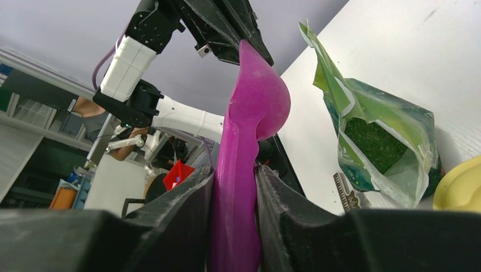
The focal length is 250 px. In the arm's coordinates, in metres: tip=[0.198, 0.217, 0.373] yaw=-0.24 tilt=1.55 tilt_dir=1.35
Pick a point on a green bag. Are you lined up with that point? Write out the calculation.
Green bag: pixel (388, 155)
Going straight down, the gripper lands at: (441, 253)
Gap right in the picture ~ 0.004 m
Gap up in the picture ~ 0.136 m
Picture right, in the arm's axes = (cos(yaw), sin(yaw)) = (cos(-0.24), sin(-0.24)) = (0.971, -0.238)
Picture up, in the arm's axes = (-sin(yaw), cos(yaw)) = (0.238, 0.971)
Move = gap right * picture right + gap up * picture up = 0.004 * (0.971, -0.238) + 0.136 * (0.238, 0.971) = (0.036, 0.131) m
Target = tip + move = (0.198, 0.217) + (0.036, 0.131) = (0.234, 0.348) m
Length of the move = sqrt(0.036**2 + 0.131**2) = 0.136 m
Lined up (within 0.02 m)? 0.136 >= 0.02, so no
